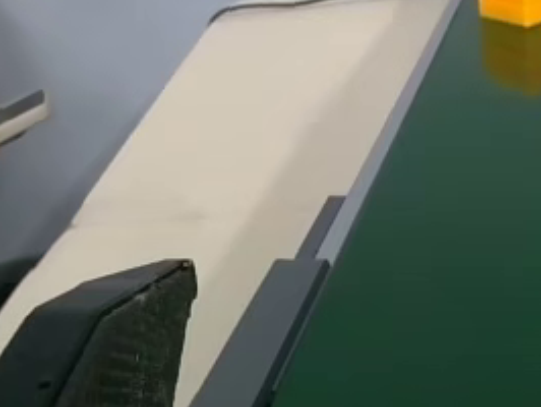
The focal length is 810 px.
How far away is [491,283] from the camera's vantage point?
0.161m

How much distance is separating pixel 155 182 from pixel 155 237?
0.189 ft

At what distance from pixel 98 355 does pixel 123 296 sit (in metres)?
0.011

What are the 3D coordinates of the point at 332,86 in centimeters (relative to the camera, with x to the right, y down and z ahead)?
(3.8, -7.1, 49.0)

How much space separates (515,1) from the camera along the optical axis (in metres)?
0.304

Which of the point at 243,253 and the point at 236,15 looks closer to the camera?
the point at 243,253

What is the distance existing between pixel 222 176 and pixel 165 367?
1.039ft

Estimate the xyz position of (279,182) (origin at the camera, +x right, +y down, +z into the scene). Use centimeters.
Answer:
(0.5, -1.0, 39.7)

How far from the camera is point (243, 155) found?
431 millimetres

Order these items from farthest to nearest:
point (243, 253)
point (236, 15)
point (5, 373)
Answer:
point (236, 15), point (243, 253), point (5, 373)

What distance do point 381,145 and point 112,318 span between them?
16.4cm

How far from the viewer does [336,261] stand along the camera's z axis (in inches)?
7.11

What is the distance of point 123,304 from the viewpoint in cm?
8.5

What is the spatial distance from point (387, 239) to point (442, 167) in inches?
1.54

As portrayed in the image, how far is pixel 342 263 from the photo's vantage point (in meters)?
0.179

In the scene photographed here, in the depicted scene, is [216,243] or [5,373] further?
[216,243]

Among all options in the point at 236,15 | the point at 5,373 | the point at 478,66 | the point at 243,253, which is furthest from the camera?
the point at 236,15

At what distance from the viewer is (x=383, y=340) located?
0.151 metres

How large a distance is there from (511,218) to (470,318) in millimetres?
41

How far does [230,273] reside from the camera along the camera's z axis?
33.5cm

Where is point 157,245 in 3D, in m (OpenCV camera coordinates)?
(-0.049, 0.019, 0.366)

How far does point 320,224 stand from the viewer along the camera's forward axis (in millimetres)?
203
